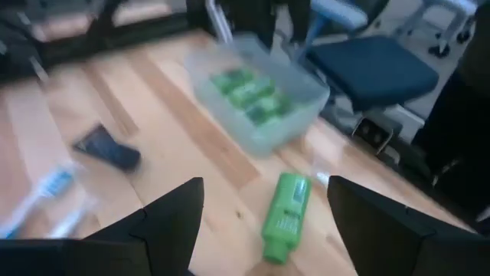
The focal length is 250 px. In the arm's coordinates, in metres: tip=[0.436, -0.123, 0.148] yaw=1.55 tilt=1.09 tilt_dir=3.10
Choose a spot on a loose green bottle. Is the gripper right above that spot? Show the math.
Loose green bottle: at (285, 216)
Where the gripper would land: below the image
Error right in the image ~ 0.034 m
Error up in the image ~ 0.053 m
Image right, in the arm's axes = (cos(yaw), sin(yaw)) = (cos(1.55), sin(1.55)) = (0.021, 1.000)
Image up, in the arm's axes = (-sin(yaw), cos(yaw)) = (-1.000, 0.021)
Move = error right * image right + error up * image up = 0.034 * (0.021, 1.000) + 0.053 * (-1.000, 0.021) = (-0.052, 0.035) m
Target = tip + move = (0.436, -0.123) + (-0.052, 0.035) = (0.384, -0.088) m
Length of the move = sqrt((-0.052)**2 + 0.035**2) = 0.063 m
Lined up (within 0.02 m)? 0.063 >= 0.02, so no
